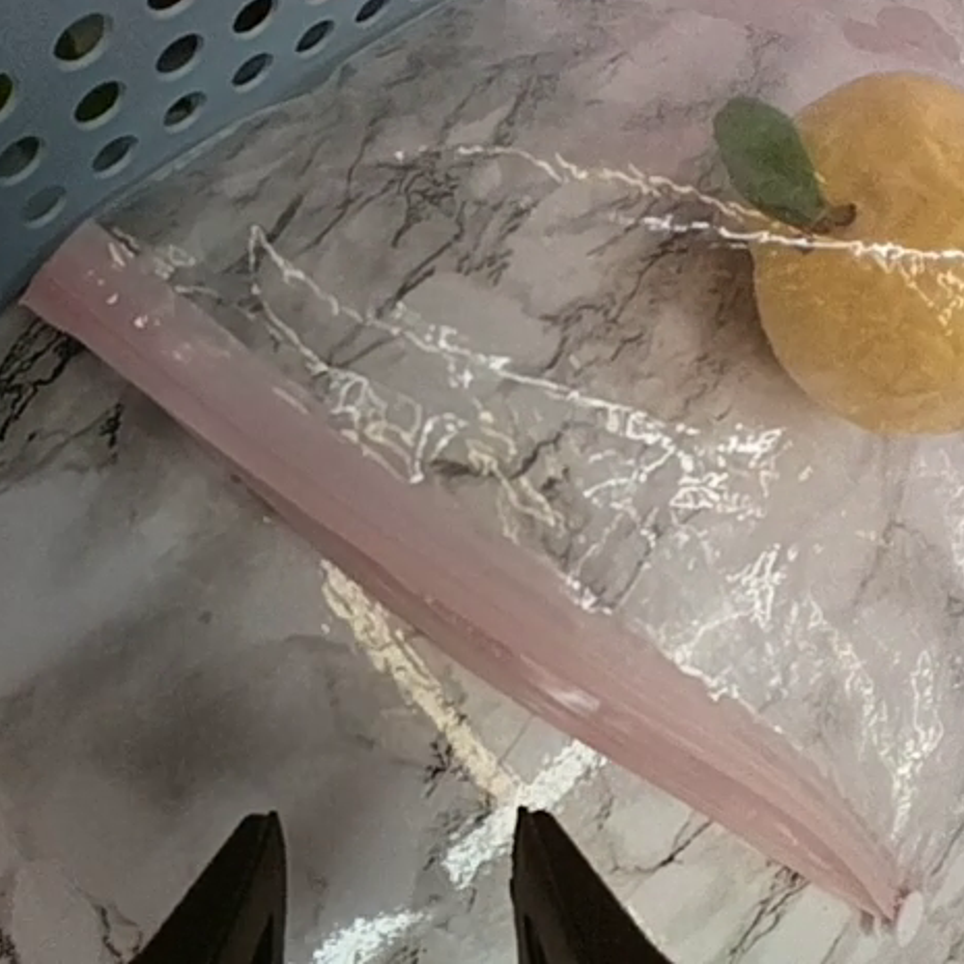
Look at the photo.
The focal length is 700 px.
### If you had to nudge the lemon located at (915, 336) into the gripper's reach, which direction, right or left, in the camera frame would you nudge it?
left

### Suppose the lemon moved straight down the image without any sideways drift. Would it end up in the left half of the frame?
no

